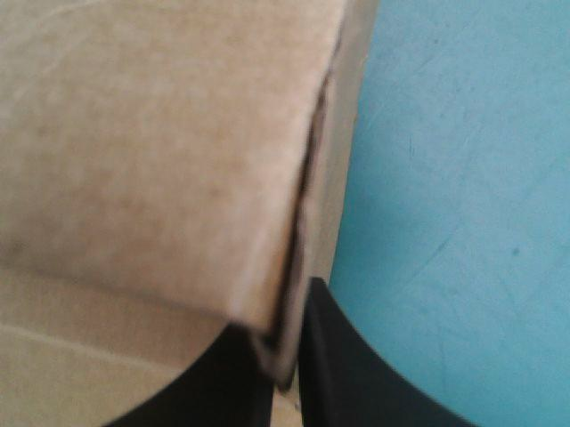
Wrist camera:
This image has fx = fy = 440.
Camera distance of the spot at <425, 36>?
roughly 22.8 centimetres
Pick the nearer of the spot at <376, 140> and the spot at <240, 398>.
the spot at <240, 398>
Find the distance between the spot at <421, 69> and the spot at <559, 19>.
roughly 6.9 centimetres
Can you tell how far the spot at <421, 69> is from the camera?
roughly 23.0 centimetres
